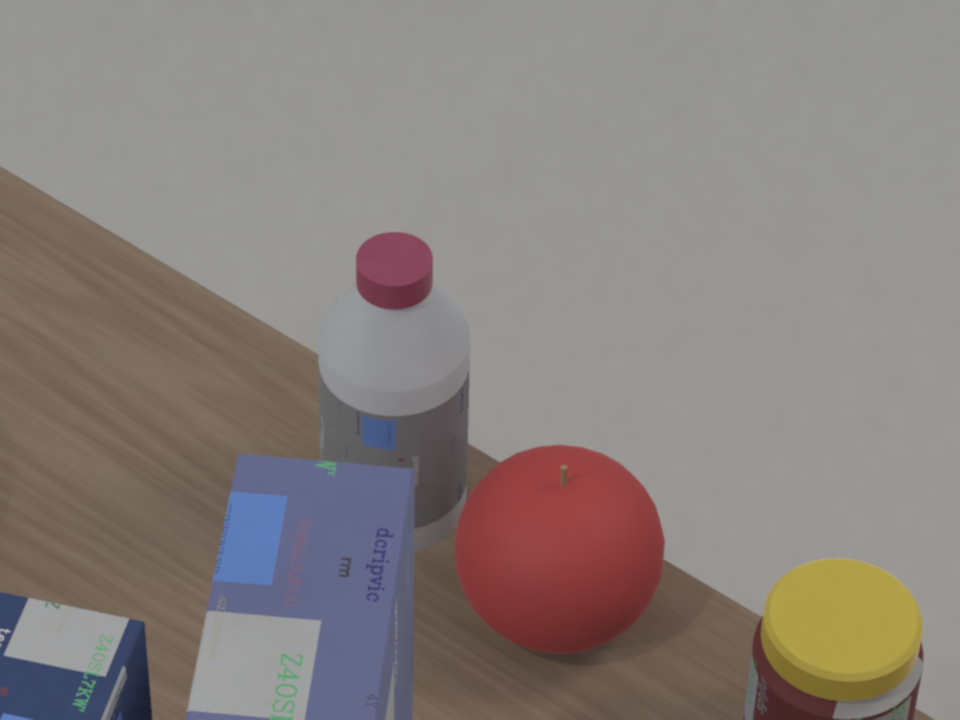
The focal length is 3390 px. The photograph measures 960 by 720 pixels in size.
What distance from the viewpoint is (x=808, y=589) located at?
47.35 inches

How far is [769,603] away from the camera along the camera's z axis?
1198mm

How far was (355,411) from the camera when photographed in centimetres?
133.9

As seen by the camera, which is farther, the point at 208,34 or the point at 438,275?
the point at 208,34

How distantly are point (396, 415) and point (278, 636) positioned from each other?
32.3 cm

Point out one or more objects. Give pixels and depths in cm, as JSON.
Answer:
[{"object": "bottle", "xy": [399, 379], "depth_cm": 132.4}]

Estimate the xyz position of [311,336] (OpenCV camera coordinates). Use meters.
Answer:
(-0.130, -0.018, 2.608)

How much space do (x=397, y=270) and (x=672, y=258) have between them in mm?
1378

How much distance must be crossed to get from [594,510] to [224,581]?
308mm

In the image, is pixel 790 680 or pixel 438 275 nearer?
pixel 790 680

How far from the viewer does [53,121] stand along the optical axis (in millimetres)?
2771

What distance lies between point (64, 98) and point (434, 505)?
1471 millimetres

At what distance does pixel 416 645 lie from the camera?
136.3 cm

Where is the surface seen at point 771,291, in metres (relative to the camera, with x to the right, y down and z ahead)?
(0.228, -0.054, 2.651)

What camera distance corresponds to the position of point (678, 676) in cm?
135.5

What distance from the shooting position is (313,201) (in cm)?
271.1

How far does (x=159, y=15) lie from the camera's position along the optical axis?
2.864 metres

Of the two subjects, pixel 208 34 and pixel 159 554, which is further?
pixel 208 34
